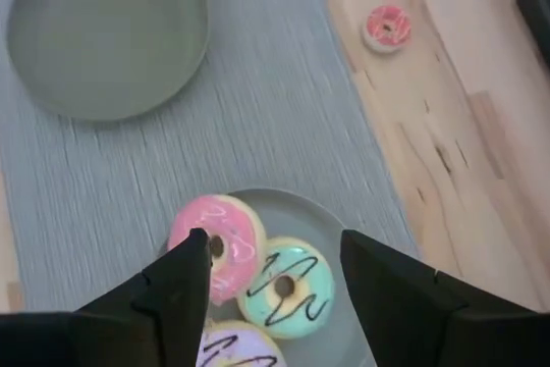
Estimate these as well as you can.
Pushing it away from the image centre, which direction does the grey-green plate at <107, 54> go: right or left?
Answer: Left
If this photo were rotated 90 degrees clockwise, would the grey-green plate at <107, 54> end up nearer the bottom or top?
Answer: Top
